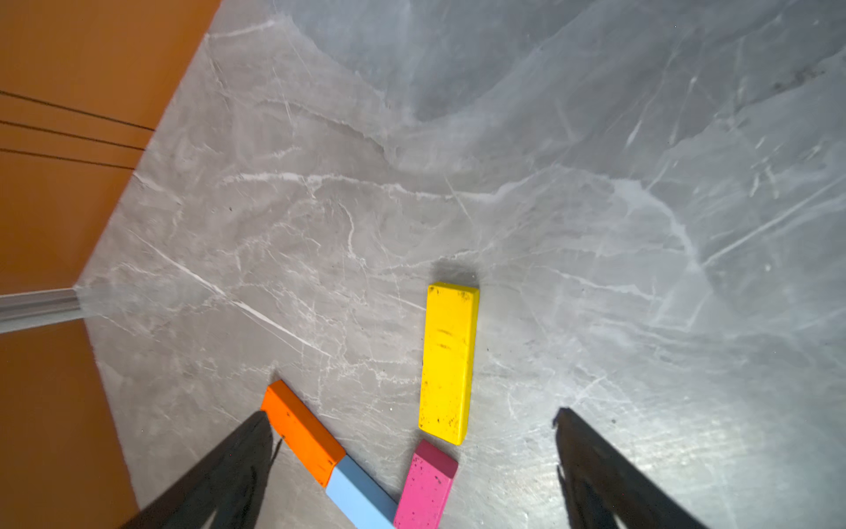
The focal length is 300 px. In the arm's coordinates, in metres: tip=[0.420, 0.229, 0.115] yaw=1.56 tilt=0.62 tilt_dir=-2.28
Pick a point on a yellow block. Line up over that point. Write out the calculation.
Yellow block: at (450, 302)
Where the gripper would land: (494, 334)
Offset right in the image ≈ -0.022 m
Offset up in the image ≈ 0.020 m
Image right, in the arm's axes = (cos(yaw), sin(yaw)) = (cos(1.56), sin(1.56)) = (0.011, 1.000)
Image up, in the arm's axes = (-sin(yaw), cos(yaw)) = (-1.000, 0.011)
Move = offset right × image right + offset up × image up = -0.022 × (0.011, 1.000) + 0.020 × (-1.000, 0.011) = (-0.020, -0.022) m
New position = tip + move = (0.420, 0.229) + (-0.020, -0.022) = (0.400, 0.207) m
Length of the move = √((-0.020)² + (-0.022)²) = 0.030 m
Lined up before the move (within 0.02 m)? 0.030 ≥ 0.02, so no
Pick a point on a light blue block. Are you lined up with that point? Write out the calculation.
Light blue block: at (354, 491)
Where the gripper would land: (494, 334)
Offset right in the image ≈ -0.098 m
Offset up in the image ≈ -0.125 m
Image right, in the arm's axes = (cos(yaw), sin(yaw)) = (cos(1.56), sin(1.56)) = (0.011, 1.000)
Image up, in the arm's axes = (-sin(yaw), cos(yaw)) = (-1.000, 0.011)
Move = offset right × image right + offset up × image up = -0.098 × (0.011, 1.000) + (-0.125) × (-1.000, 0.011) = (0.124, -0.099) m
New position = tip + move = (0.420, 0.229) + (0.124, -0.099) = (0.544, 0.130) m
Length of the move = √(0.124² + (-0.099)²) = 0.159 m
Lined up (within 0.02 m)? 0.159 ≥ 0.02, so no
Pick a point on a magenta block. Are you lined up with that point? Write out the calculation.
Magenta block: at (433, 469)
Where the gripper would land: (494, 334)
Offset right in the image ≈ -0.032 m
Offset up in the image ≈ -0.084 m
Image right, in the arm's axes = (cos(yaw), sin(yaw)) = (cos(1.56), sin(1.56)) = (0.011, 1.000)
Image up, in the arm's axes = (-sin(yaw), cos(yaw)) = (-1.000, 0.011)
Move = offset right × image right + offset up × image up = -0.032 × (0.011, 1.000) + (-0.084) × (-1.000, 0.011) = (0.084, -0.033) m
New position = tip + move = (0.420, 0.229) + (0.084, -0.033) = (0.504, 0.196) m
Length of the move = √(0.084² + (-0.033)²) = 0.090 m
Lined up (within 0.02 m)? 0.090 ≥ 0.02, so no
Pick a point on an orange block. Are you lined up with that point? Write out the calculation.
Orange block: at (295, 423)
Where the gripper would land: (494, 334)
Offset right in the image ≈ -0.159 m
Offset up in the image ≈ -0.093 m
Image right, in the arm's axes = (cos(yaw), sin(yaw)) = (cos(1.56), sin(1.56)) = (0.011, 1.000)
Image up, in the arm's axes = (-sin(yaw), cos(yaw)) = (-1.000, 0.011)
Move = offset right × image right + offset up × image up = -0.159 × (0.011, 1.000) + (-0.093) × (-1.000, 0.011) = (0.091, -0.160) m
New position = tip + move = (0.420, 0.229) + (0.091, -0.160) = (0.511, 0.069) m
Length of the move = √(0.091² + (-0.160)²) = 0.184 m
Lined up (within 0.02 m)? 0.184 ≥ 0.02, so no
